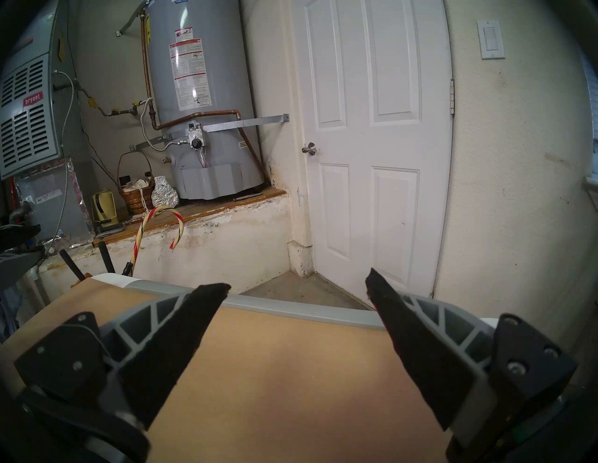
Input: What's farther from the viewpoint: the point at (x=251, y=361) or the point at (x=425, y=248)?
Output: the point at (x=425, y=248)
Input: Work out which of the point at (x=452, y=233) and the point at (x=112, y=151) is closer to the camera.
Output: the point at (x=452, y=233)
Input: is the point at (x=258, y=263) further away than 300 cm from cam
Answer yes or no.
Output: no
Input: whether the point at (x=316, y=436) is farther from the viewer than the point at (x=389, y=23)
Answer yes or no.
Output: no
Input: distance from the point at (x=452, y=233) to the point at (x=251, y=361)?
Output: 78.7 cm
